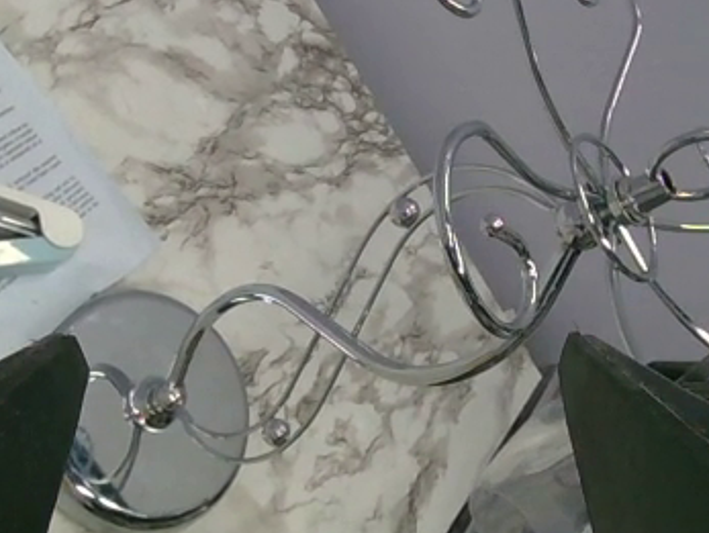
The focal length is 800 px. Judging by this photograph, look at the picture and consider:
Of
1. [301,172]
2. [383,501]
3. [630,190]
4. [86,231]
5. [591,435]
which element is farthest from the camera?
[301,172]

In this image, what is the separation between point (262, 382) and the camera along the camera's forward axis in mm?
561

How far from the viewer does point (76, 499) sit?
1.395 ft

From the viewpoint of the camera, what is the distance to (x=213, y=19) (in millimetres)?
659

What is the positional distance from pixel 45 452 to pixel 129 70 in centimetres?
48.7

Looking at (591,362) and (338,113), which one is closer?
(591,362)

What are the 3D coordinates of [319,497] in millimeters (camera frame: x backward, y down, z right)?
(-562, 161, -24)

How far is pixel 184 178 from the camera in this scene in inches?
22.68

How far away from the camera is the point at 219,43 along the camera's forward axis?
652 mm

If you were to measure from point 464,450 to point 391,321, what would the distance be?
5.09 inches

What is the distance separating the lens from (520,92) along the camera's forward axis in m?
0.753

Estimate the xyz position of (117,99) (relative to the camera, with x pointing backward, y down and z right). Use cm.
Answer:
(-55.6, -11.7, -16.5)

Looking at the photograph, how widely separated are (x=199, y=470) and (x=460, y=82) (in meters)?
0.469

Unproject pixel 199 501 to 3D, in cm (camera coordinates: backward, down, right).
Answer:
(-47.0, 13.7, -9.1)

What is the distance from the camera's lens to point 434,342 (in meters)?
0.716

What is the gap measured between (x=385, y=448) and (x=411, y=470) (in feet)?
0.105

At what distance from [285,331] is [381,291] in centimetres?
12.4

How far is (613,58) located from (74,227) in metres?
0.480

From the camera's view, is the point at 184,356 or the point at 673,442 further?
the point at 184,356

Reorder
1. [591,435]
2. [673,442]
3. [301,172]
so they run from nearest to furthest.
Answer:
1. [673,442]
2. [591,435]
3. [301,172]

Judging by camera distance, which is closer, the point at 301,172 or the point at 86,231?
the point at 86,231

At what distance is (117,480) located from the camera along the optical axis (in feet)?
1.439

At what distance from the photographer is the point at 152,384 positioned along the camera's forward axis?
0.469 metres
